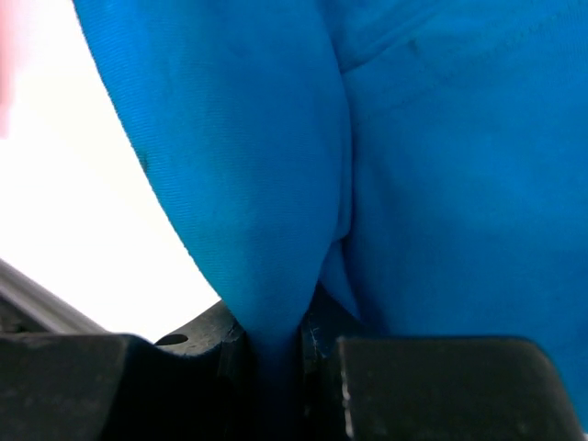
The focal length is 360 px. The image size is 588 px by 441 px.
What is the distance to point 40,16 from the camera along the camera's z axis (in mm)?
236

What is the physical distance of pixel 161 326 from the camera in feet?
0.846

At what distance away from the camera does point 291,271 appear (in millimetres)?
97

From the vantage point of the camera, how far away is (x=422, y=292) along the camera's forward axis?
0.480ft

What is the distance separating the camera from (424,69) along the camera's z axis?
13.4cm

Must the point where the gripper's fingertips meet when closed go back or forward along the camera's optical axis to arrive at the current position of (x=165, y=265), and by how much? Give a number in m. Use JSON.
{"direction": "forward", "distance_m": 0.088}

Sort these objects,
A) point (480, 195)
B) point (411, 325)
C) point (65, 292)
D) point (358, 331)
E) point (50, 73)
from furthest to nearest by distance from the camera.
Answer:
1. point (65, 292)
2. point (50, 73)
3. point (411, 325)
4. point (480, 195)
5. point (358, 331)

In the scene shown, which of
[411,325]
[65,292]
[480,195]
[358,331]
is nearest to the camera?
[358,331]

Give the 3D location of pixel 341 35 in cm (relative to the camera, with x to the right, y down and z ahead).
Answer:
(1.8, -7.5, 14.4)

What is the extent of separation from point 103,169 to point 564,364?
0.881 feet

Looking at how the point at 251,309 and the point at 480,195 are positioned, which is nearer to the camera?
the point at 251,309

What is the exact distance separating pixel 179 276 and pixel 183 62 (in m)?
0.168

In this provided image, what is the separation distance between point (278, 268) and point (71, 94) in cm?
22.9

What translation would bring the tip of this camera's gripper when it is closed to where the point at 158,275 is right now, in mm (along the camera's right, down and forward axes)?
(-87, 16, 95)

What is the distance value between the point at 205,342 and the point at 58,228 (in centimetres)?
28.5

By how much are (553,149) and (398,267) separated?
0.067 m

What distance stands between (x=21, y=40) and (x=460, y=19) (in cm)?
28.9

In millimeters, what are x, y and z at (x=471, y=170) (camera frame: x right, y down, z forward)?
(63, -19, 129)

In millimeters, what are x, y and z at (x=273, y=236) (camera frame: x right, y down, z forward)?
(-6, 3, 94)

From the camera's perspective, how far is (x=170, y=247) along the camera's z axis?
0.756ft

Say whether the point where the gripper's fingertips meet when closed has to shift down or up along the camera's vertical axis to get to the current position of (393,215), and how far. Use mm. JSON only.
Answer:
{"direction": "up", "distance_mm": 22}

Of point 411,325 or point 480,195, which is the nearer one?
point 480,195

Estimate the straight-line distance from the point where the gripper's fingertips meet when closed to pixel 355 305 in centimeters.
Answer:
3.4

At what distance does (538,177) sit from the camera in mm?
118

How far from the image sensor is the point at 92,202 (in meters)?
0.261

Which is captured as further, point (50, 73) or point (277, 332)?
point (50, 73)

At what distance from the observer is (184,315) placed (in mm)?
241
